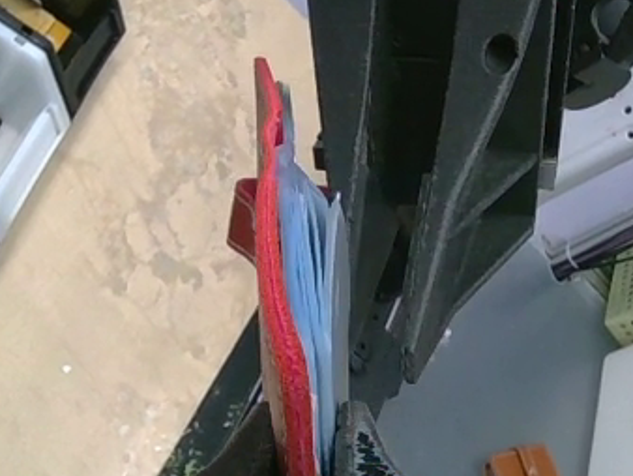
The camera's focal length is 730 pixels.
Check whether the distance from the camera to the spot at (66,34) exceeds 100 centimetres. Nope.
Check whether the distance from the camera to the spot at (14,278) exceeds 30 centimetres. Yep.
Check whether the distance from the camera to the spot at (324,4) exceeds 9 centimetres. Yep.
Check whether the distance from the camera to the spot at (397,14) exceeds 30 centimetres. Nope.
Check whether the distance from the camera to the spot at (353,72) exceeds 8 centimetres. Yep.
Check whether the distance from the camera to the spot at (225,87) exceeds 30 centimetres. Yep.
